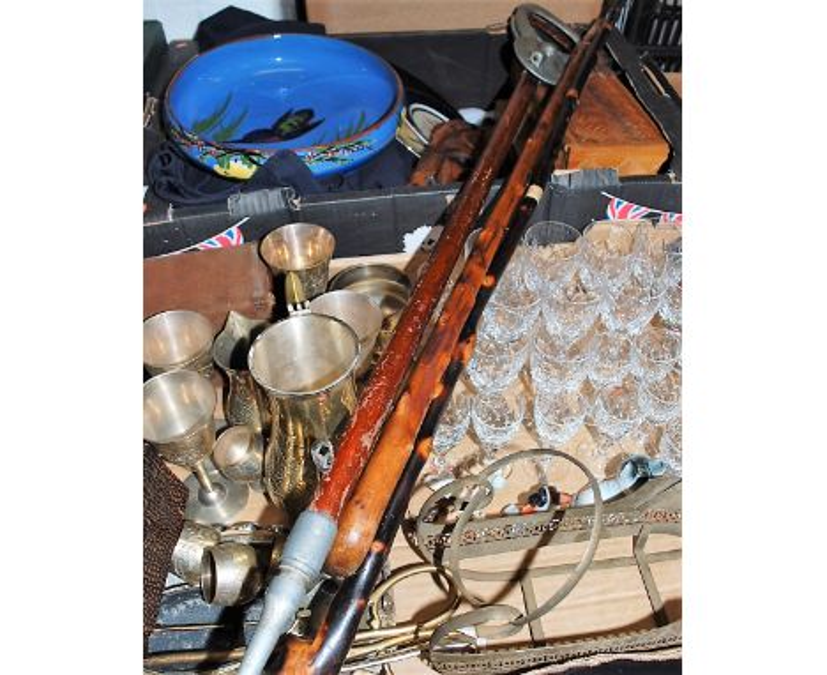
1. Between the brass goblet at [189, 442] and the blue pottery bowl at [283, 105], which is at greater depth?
blue pottery bowl
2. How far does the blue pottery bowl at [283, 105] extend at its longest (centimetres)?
25.4
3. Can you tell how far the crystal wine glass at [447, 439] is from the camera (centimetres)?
86.1
